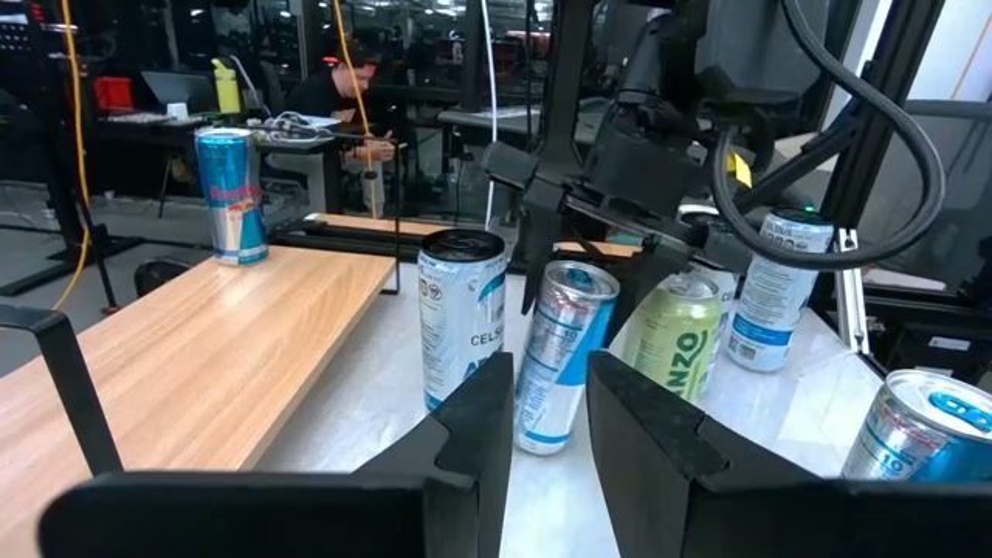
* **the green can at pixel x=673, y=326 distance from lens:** 35.4 cm
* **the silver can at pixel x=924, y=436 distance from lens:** 22.4 cm
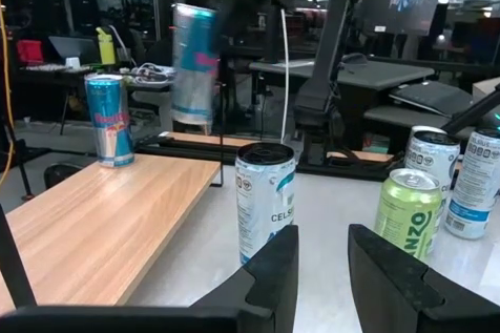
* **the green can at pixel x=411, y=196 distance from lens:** 35.1 cm
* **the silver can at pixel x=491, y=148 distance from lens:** 43.4 cm
